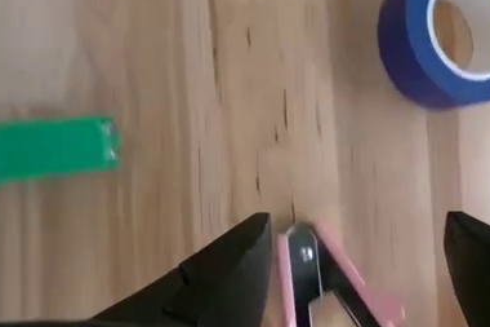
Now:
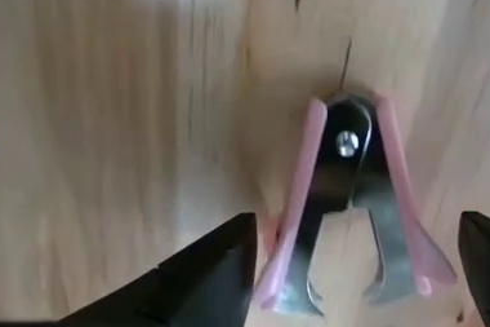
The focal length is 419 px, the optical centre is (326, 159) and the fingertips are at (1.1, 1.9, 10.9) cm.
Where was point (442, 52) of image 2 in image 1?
[344, 191]
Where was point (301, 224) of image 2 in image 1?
[296, 316]
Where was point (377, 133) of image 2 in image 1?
[321, 242]
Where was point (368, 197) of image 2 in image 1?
[331, 284]
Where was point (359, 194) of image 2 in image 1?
[325, 283]
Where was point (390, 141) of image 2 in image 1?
[330, 245]
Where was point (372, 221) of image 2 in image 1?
[339, 299]
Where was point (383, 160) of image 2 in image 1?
[331, 258]
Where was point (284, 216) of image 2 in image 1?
[284, 316]
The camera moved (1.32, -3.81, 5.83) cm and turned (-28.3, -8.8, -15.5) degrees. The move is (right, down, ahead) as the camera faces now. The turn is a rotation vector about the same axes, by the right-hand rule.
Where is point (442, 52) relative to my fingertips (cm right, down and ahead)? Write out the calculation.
Match in image 1: (344, 191)
Lens distortion: small
Without the rotation = (344, 191) rotated by (28.3, 8.8, 15.5) degrees = (435, -12)
Disparity in y = -12 - 52 = -64 px
Pixels from centre = -12 - 159 = -171 px
Depth = (focal length * move down - pixels from centre * move ahead) / disparity = (419 * (-3.81) - (-171) * 5.83) / (-64) = (-1596.39 - (-996.93)) / (-64) = -599.46 / (-64) = 9.4 cm
Right of the camera = (x - centre x) * depth / focal length = (442 - 326) * 9.4 / 419 = 2.6 cm
Down from the camera = (y - centre y) * depth / focal length = (52 - 159) * 9.4 / 419 = -2.4 cm
From the fingertips = (right, down, depth) - fingertips = (2.6, -2.4, 9.4) - (1.1, 1.9, 10.9) = (1.5, -4.3, -1.5) cm
Between the fingers? no
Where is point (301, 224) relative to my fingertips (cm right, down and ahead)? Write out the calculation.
Match in image 1: (296, 316)
Lens distortion: small
Without the rotation = (296, 316) rotated by (28.3, 8.8, 15.5) degrees = (350, 100)
Disparity in y = 100 - 224 = -124 px
Pixels from centre = 100 - 159 = -59 px
Depth = (focal length * move down - pixels from centre * move ahead) / disparity = (419 * (-3.81) - (-59) * 5.83) / (-124) = (-1596.39 - (-343.97)) / (-124) = -1252.42 / (-124) = 10.1 cm
Right of the camera = (x - centre x) * depth / focal length = (301 - 326) * 10.1 / 419 = -0.6 cm
Down from the camera = (y - centre y) * depth / focal length = (224 - 159) * 10.1 / 419 = 1.6 cm
From the fingertips = (right, down, depth) - fingertips = (-0.6, 1.6, 10.1) - (1.1, 1.9, 10.9) = (-1.7, -0.3, -0.8) cm
Between the fingers? yes
